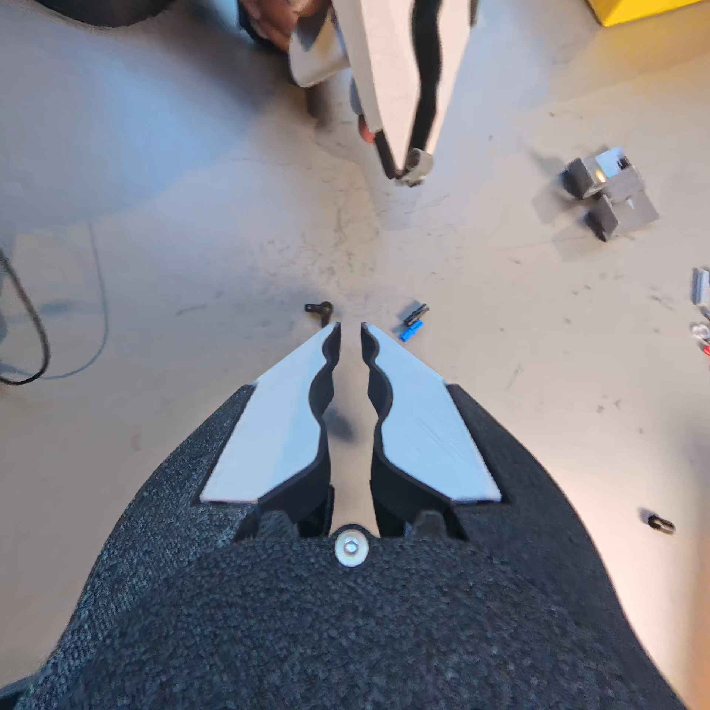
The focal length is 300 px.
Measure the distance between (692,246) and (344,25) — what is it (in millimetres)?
253

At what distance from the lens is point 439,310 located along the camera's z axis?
0.575 feet

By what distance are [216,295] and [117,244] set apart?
0.195 ft

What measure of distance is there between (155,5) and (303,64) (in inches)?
5.64

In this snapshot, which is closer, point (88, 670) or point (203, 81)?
point (88, 670)

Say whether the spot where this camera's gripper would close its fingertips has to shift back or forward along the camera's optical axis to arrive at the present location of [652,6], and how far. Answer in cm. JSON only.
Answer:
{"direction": "forward", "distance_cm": 6.2}

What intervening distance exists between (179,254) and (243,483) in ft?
0.487

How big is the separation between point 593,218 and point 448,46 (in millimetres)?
149

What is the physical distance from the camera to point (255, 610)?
44mm

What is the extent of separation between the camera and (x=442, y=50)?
109mm

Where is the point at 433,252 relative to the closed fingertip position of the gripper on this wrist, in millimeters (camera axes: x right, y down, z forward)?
(48, -48, 28)

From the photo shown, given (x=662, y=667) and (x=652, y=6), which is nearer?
(x=662, y=667)

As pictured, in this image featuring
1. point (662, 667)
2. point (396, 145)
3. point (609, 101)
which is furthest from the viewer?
point (609, 101)

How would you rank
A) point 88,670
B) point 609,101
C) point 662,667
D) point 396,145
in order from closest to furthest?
1. point 88,670
2. point 396,145
3. point 662,667
4. point 609,101

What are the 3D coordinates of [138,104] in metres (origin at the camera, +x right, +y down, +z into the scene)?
(-0.127, -0.147, 0.174)

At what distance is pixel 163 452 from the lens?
14.9 centimetres

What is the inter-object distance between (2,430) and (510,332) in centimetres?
26.8

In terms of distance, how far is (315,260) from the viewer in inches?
6.77

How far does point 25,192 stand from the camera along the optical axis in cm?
16.0

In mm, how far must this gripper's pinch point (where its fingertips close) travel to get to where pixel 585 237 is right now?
165

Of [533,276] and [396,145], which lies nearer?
[396,145]

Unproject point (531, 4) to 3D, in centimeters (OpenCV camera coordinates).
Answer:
(12.8, -25.4, 21.6)

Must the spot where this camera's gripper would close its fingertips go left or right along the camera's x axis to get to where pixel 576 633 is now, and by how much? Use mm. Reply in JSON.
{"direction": "right", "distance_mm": 31}

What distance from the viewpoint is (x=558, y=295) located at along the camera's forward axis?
18.4 cm

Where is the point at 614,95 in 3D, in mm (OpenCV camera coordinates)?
(184, -184, 211)

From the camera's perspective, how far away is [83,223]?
161 mm

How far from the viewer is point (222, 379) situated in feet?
0.515
